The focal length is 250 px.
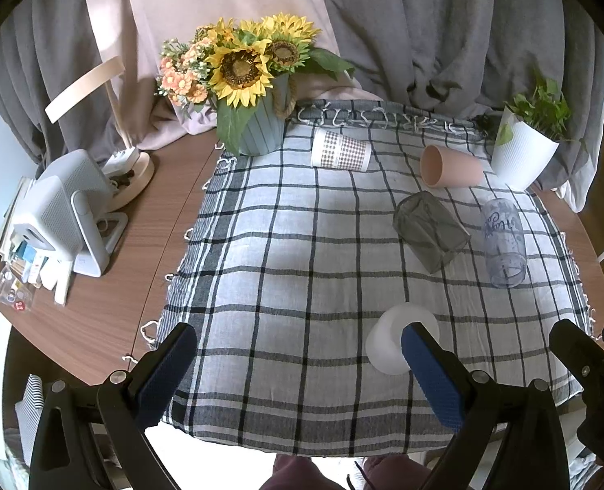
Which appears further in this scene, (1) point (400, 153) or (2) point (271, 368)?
(1) point (400, 153)

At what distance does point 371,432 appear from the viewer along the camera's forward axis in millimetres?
196

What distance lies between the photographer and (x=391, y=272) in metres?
0.304

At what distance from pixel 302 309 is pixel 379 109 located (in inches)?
18.46

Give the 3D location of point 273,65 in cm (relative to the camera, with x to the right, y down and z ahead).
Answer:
(-3.7, -24.1, 27.0)

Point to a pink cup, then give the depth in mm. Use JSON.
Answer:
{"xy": [450, 166], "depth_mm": 338}

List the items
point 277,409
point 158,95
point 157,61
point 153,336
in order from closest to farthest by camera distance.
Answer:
point 277,409, point 153,336, point 157,61, point 158,95

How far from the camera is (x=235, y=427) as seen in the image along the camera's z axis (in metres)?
0.207

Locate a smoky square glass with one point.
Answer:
(430, 231)

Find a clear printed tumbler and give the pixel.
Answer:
(503,242)

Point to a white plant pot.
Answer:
[522, 152]

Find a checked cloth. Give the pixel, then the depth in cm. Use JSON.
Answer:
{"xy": [285, 262], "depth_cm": 32.2}

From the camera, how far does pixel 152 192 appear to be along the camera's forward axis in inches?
17.46

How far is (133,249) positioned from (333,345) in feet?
1.169

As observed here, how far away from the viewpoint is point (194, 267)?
32.5cm

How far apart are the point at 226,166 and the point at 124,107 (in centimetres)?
37.3

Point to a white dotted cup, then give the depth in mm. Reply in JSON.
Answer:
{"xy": [340, 151], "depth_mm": 379}

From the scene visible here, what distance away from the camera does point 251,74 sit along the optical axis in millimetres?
270

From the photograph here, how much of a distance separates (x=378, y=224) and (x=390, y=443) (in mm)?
285

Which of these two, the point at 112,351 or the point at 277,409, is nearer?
the point at 277,409

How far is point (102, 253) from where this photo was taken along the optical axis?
0.314 m

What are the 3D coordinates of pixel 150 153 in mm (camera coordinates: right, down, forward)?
(-399, -246, 544)

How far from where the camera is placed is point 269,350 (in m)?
0.258
